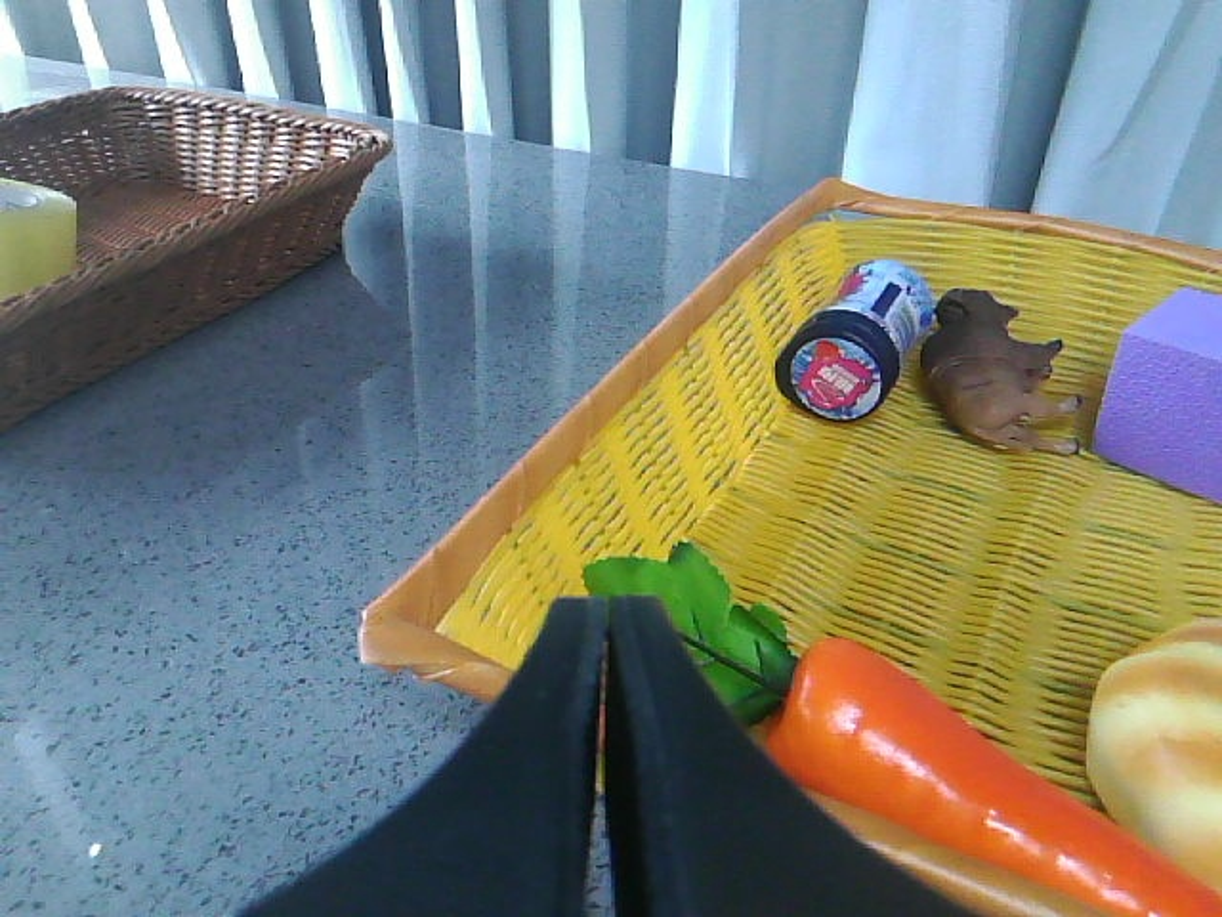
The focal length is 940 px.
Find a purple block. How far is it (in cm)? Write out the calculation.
Location: (1159, 415)
Edge pixels: (1157, 308), (1157, 476)
Size in the image = 476 − 308 = 168 px
Actual size ≈ 6.8 cm
Depth = focal length × actual size / size in the image = 940 × 6.8 / 168 = 38.0 cm
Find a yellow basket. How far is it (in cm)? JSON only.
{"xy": [1003, 574], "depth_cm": 34.3}
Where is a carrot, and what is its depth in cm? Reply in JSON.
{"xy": [863, 736], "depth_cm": 22.9}
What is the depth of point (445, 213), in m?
0.643
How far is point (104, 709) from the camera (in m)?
0.298
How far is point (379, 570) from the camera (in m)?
0.351
